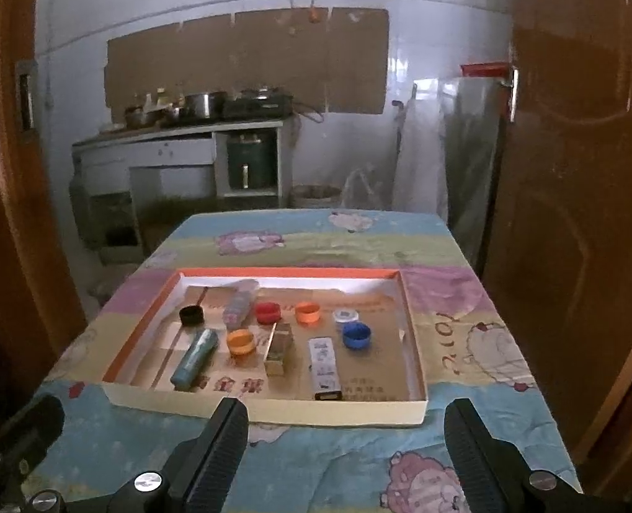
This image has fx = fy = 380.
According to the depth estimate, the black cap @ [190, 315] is 44.2 cm from the camera.
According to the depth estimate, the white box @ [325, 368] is 34.6 cm from the camera.
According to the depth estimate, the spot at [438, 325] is 42.7 cm from the camera.
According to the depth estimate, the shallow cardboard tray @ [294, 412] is 29.2 cm from the camera.
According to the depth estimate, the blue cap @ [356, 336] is 40.1 cm from the camera.
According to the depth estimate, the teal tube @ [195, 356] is 36.5 cm from the camera.
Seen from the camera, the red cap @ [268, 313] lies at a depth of 43.1 cm.
